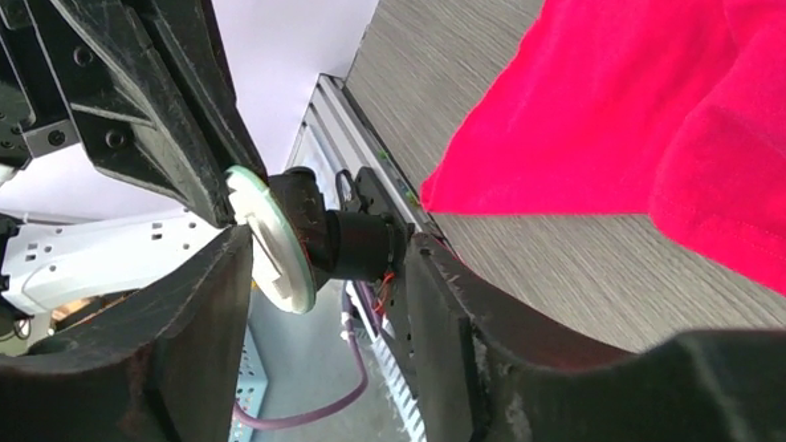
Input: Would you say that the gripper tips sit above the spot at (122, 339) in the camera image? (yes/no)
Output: yes
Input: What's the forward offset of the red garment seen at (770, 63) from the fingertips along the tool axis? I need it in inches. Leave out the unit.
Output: 3.2
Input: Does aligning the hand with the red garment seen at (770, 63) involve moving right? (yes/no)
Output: yes
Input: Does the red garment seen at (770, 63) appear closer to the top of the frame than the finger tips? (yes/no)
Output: yes
